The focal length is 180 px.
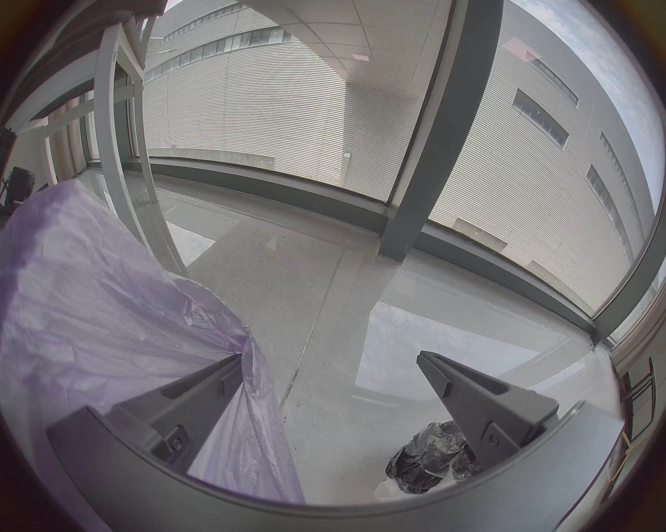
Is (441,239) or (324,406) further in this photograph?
(441,239)

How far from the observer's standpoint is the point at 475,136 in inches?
12.15

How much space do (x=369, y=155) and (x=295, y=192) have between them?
0.747 ft

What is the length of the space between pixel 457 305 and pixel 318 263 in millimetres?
324

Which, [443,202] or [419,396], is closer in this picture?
[419,396]

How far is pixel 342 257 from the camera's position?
0.395 m

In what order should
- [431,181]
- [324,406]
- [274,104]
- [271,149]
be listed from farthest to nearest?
[271,149], [274,104], [431,181], [324,406]

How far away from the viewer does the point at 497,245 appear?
0.455 meters

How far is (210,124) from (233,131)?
0.121 m

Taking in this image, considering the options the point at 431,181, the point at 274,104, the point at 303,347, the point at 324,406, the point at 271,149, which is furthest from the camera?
the point at 271,149

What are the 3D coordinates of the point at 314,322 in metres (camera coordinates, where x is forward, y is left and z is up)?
(0.272, 0.028, -0.088)

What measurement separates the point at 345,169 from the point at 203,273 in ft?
1.444

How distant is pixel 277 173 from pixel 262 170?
5.9 cm

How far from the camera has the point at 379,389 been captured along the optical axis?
0.700 ft

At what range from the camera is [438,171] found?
272 millimetres

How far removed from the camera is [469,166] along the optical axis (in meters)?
0.359

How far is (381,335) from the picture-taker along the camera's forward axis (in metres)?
0.276

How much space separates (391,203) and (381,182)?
0.227ft

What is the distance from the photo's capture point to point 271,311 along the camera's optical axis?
271 millimetres

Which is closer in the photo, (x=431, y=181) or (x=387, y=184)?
(x=431, y=181)

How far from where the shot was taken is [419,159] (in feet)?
0.891

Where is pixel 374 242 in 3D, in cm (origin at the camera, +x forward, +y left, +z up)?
(46.2, -11.0, 6.1)

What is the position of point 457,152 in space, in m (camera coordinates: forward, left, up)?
(0.240, -0.216, 0.197)
